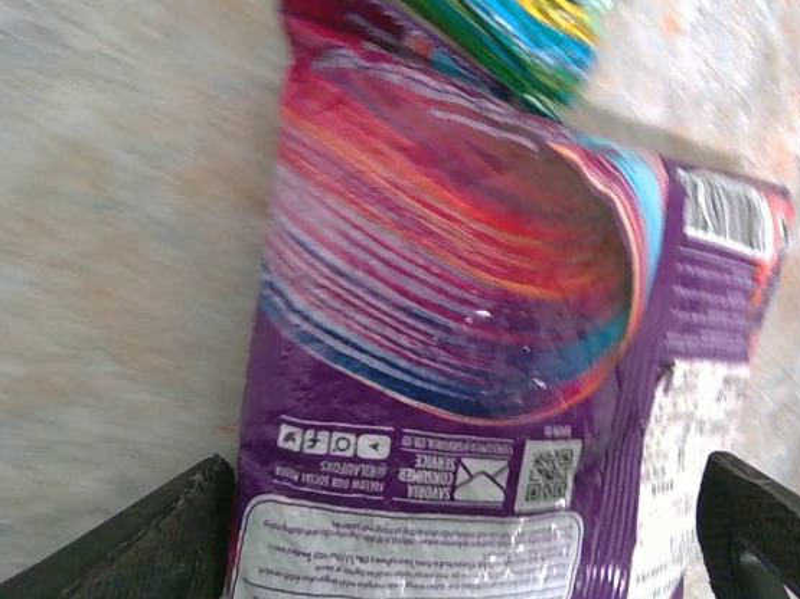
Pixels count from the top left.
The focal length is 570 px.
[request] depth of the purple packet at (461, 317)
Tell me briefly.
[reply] About 8.4 cm.
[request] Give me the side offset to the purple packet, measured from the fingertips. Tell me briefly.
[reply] Best guess: 0.1 cm left.
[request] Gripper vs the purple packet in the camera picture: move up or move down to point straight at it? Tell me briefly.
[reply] Up from the camera's view.
